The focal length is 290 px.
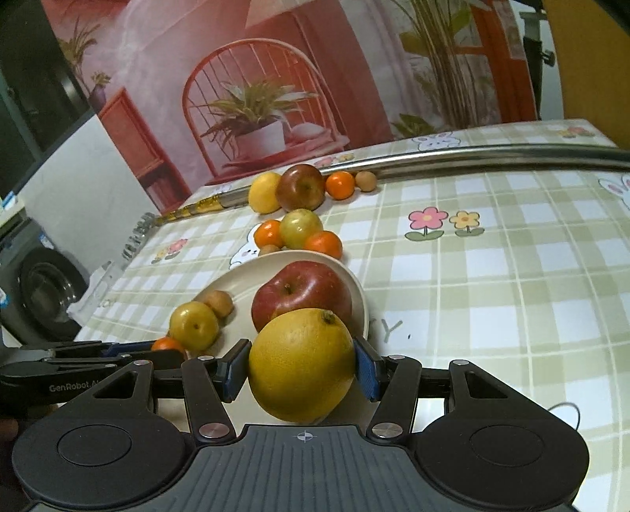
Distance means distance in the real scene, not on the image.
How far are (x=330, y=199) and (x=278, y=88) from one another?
0.434 metres

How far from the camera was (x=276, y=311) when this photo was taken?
0.189 m

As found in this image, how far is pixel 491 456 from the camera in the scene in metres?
0.043

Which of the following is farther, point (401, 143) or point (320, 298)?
point (401, 143)

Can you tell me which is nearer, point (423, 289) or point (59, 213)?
point (423, 289)

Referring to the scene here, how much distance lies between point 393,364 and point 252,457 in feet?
0.203

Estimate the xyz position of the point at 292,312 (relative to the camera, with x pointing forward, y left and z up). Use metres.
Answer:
(0.124, 0.004, -0.015)

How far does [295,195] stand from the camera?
13.93 inches

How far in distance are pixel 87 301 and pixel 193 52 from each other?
1058 millimetres

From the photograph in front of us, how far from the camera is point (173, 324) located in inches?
9.50

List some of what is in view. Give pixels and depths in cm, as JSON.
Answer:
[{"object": "large yellow lemon", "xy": [301, 364], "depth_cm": 10.8}]

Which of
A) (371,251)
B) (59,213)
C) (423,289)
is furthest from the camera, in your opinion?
(59,213)

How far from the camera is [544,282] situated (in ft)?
0.545

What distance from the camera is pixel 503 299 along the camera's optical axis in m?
0.177

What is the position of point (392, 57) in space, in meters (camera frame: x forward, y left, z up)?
(0.498, -0.198, 0.483)

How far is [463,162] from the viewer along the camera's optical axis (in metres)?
0.298

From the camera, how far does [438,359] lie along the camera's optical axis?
172 mm
